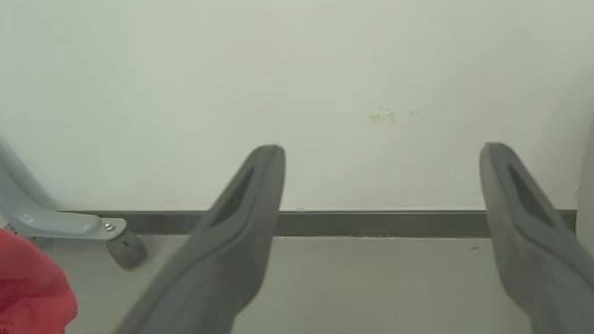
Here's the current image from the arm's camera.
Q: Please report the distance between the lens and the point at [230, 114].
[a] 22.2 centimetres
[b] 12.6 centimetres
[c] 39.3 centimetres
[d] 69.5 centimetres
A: d
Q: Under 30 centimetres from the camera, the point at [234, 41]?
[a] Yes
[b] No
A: b
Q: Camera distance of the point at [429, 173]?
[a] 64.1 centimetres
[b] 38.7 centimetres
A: a
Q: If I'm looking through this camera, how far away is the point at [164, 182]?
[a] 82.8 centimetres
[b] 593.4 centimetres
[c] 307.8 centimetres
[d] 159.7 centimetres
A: a
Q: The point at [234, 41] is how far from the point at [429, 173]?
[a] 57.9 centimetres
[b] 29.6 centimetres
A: b
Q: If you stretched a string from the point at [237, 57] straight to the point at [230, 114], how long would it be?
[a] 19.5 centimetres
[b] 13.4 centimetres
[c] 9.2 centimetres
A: c
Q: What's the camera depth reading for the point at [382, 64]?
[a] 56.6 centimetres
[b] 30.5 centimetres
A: a
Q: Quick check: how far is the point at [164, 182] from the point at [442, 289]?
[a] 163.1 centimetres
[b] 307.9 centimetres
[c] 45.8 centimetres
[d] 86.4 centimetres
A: c
